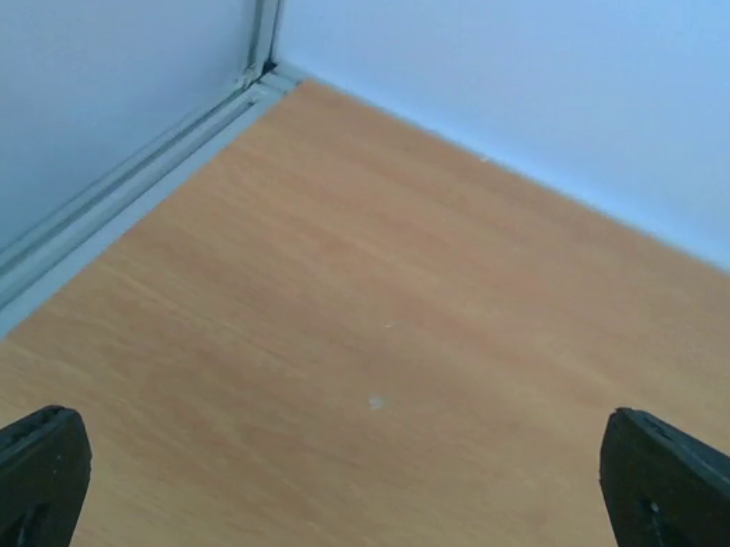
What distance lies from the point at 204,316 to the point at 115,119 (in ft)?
0.65

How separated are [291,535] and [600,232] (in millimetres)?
391

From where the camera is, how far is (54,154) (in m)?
0.38

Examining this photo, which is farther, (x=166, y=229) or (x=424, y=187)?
(x=424, y=187)

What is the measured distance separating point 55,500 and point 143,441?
0.21 m

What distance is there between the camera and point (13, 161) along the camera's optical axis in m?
0.35

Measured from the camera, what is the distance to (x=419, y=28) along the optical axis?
519 millimetres

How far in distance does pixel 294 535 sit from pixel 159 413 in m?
0.10

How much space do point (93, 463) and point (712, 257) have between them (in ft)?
1.83

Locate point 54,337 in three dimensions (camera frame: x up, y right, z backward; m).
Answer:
(-0.036, -0.176, -0.304)

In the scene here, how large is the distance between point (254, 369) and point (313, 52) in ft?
1.27

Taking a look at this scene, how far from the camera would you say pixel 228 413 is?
30.3cm

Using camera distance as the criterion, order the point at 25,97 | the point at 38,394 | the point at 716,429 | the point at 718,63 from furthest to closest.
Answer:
the point at 718,63 > the point at 716,429 > the point at 25,97 > the point at 38,394

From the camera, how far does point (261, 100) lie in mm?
538

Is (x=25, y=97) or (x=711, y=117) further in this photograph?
(x=711, y=117)

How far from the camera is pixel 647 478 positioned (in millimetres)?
83

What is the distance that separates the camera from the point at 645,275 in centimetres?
49.0

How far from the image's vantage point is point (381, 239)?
43.0 cm

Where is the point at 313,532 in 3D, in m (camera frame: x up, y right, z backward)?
(-0.128, -0.026, -0.276)

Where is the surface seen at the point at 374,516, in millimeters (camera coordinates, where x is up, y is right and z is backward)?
(-125, 4, -289)

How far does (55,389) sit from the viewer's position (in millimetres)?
285

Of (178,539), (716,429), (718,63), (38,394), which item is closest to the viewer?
(178,539)

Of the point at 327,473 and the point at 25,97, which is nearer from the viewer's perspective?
the point at 327,473
